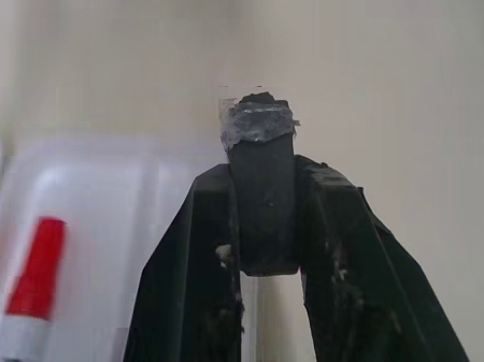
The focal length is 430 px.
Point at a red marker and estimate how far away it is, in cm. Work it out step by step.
Pixel: (24, 332)
Endpoints: (9, 303), (49, 315)
Span in pixels = √((49 − 9)² + (315 − 303)²) = 42 px
Real span ≈ 1.4 cm
Depth = focal length × real span ÷ span in pixels = 430 × 1.4 ÷ 42 = 14.3 cm
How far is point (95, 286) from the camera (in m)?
0.148
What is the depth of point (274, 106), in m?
0.090
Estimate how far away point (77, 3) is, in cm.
22.1
